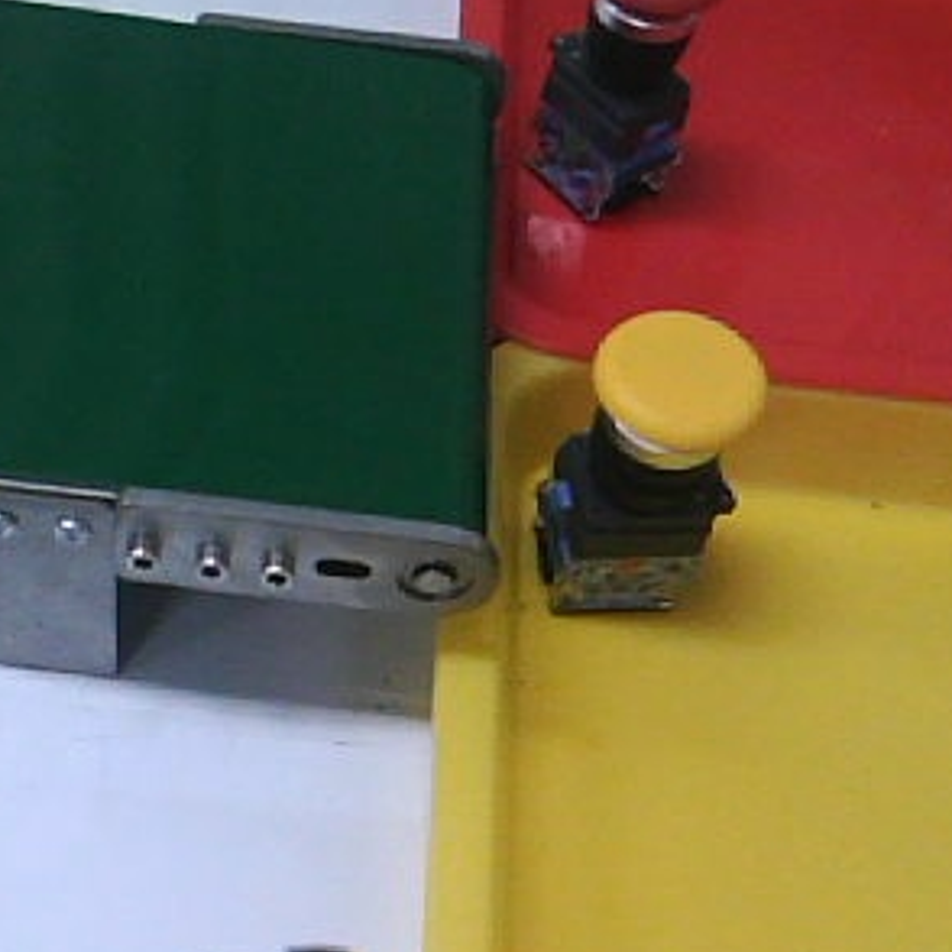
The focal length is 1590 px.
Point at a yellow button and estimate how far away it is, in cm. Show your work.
Location: (675, 377)
Endpoints: (622, 324), (734, 436)
Size in the image = √((734 − 622)² + (436 − 324)²) = 158 px
Actual size ≈ 3.6 cm
Depth = focal length × actual size ÷ size in the image = 1590 × 3.6 ÷ 158 = 36.2 cm
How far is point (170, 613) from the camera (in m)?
0.40
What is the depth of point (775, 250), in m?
0.48
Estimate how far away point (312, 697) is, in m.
0.39
